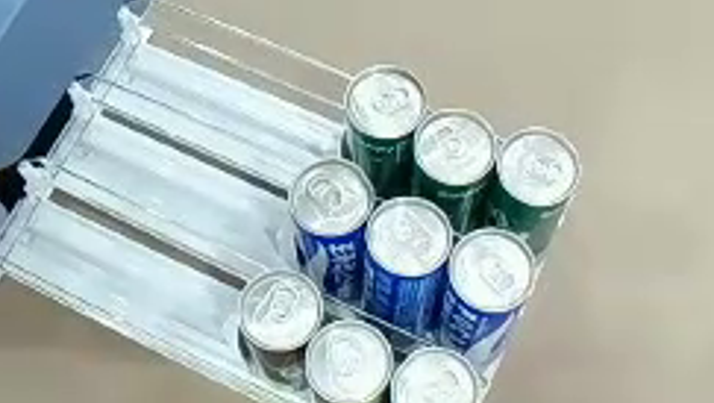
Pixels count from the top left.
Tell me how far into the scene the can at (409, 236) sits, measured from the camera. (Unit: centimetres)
Approximately 61.6 cm.
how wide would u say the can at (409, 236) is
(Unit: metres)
Probably around 0.045 m.
